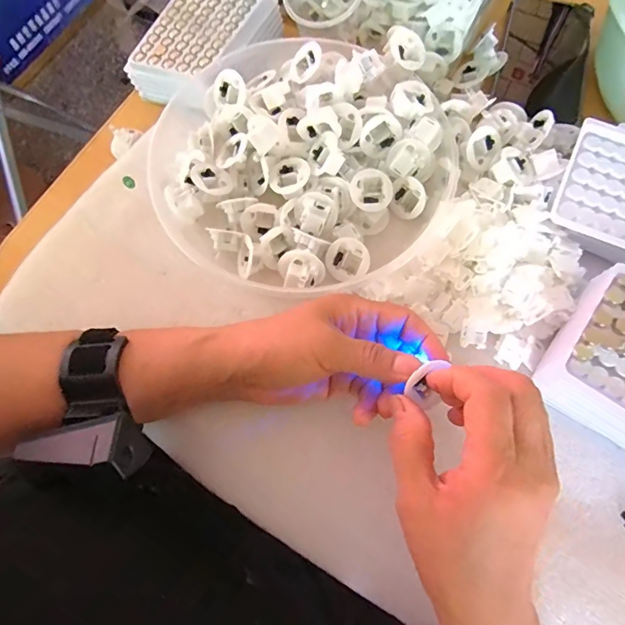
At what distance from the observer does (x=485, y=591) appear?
197 millimetres

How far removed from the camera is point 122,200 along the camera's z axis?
346 millimetres

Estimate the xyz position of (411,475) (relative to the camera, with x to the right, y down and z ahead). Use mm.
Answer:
(50, 82, 217)

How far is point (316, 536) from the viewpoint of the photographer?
28.5 centimetres

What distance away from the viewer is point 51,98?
1.33m

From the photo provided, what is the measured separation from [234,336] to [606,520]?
0.867 ft

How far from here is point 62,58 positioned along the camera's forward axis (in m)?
1.40

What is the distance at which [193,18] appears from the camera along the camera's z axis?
39.3 cm

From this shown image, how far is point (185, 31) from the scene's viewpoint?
1.272ft

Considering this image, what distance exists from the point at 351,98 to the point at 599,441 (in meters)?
0.31

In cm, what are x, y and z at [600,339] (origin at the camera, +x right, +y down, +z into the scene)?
(18.4, 1.7, 27.6)

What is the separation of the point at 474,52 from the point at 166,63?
28.2 cm

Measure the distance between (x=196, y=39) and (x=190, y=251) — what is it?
199 millimetres

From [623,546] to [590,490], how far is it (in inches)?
1.39

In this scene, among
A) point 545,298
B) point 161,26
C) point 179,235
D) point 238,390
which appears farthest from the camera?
point 161,26

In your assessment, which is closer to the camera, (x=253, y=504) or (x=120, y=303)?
(x=253, y=504)

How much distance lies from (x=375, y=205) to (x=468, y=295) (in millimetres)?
97

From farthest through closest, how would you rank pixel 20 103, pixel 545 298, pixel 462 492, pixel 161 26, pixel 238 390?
pixel 20 103 > pixel 161 26 > pixel 545 298 > pixel 238 390 > pixel 462 492

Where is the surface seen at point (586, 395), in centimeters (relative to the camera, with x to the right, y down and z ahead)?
(17.4, 5.3, 27.3)

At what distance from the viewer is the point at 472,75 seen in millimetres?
396

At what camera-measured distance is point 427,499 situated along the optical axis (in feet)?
0.69

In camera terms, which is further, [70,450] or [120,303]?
[120,303]
